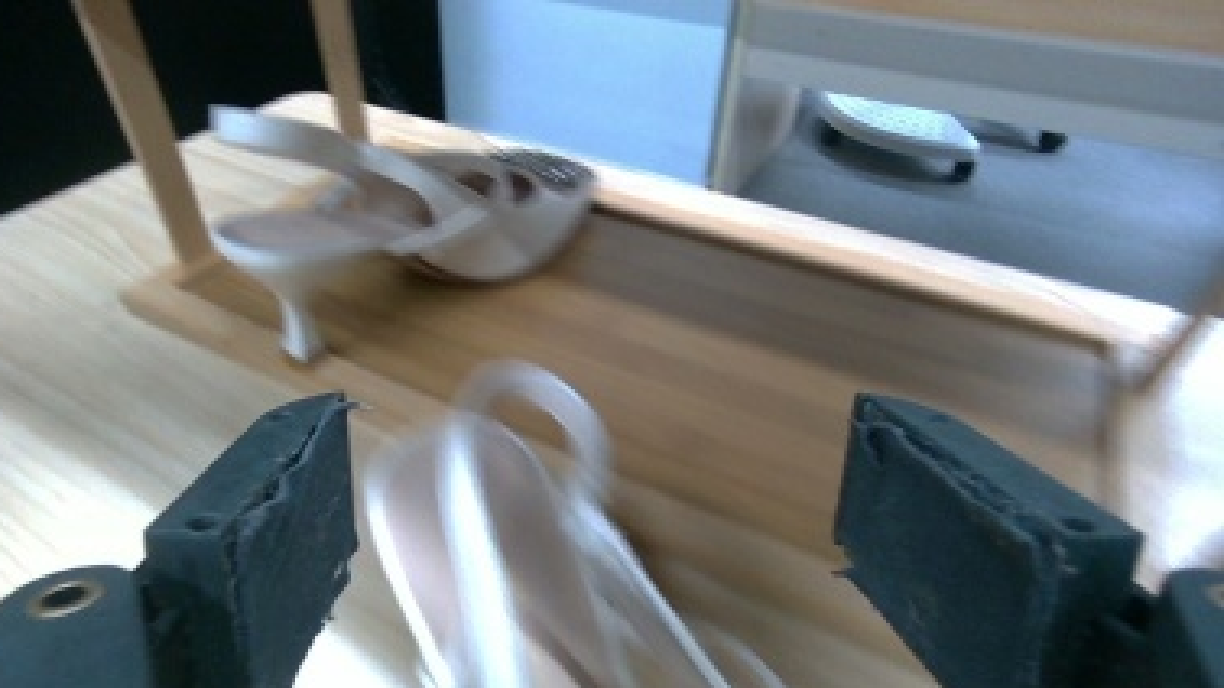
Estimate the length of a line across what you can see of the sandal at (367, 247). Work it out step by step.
Physical size ~ 15.2 cm
Edges: (215, 225), (529, 272)
Size in the image = sqrt((529 - 215)**2 + (272 - 225)**2) = 317 px
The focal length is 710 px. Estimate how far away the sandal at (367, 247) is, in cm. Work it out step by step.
Distance = focal length * physical size / size in the image = 710 * 15.2 / 317 = 34.0 cm
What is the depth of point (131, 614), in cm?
5.8
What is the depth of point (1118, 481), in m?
0.270
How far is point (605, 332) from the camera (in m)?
0.342
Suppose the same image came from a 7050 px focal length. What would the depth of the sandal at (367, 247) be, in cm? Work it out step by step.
Distance = focal length * physical size / size in the image = 7050 * 15.2 / 317 = 338.0 cm
